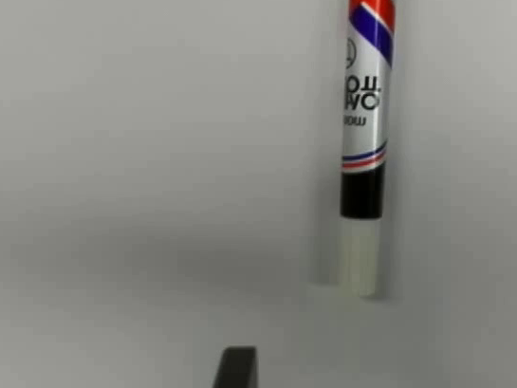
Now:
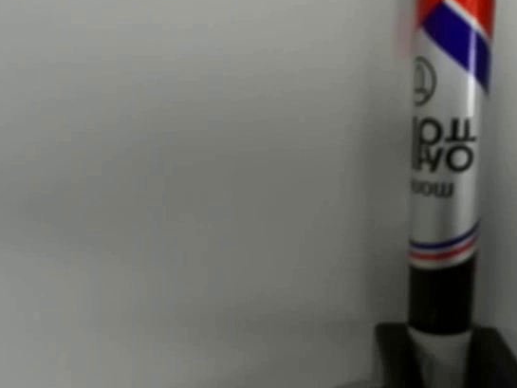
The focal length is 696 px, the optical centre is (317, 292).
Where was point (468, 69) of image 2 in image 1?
[374, 45]
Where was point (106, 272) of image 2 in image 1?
[150, 170]
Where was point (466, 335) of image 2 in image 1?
[377, 221]
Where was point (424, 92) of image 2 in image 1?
[350, 60]
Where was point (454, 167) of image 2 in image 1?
[367, 106]
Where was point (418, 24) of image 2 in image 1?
[348, 18]
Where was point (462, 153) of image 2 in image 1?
[371, 97]
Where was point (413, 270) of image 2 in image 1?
[343, 176]
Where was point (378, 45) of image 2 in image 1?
[328, 32]
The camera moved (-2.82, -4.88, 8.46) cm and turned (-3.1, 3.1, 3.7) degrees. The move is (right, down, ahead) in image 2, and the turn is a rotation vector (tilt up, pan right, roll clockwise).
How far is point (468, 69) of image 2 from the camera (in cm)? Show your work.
Same point in image 1: (374, 45)
Lens distortion: small
Without the rotation = (374, 45) rotated by (3.1, -3.1, -3.7) degrees = (319, 0)
Disparity in x = 319 − 468 = -149 px
Pixels from centre = 319 − 317 = 2 px
Depth = (focal length × move right − pixels from centre × move ahead) / disparity = (696 × (-2.82) − 2 × 8.46) / (-149) = (-1962.72 − 16.92) / (-149) = -1979.64 / (-149) = 13.3 cm
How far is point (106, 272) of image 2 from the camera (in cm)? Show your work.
Same point in image 1: (150, 170)
Lens distortion: small
Without the rotation = (150, 170) rotated by (3.1, -3.1, -3.7) degrees = (99, 141)
Disparity in y = 141 − 272 = -131 px
Pixels from centre = 141 − 292 = -151 px
Depth = (focal length × move down − pixels from centre × move ahead) / disparity = (696 × (-4.88) − (-151) × 8.46) / (-131) = (-3396.48 − (-1277.46)) / (-131) = -2119.02 / (-131) = 16.2 cm
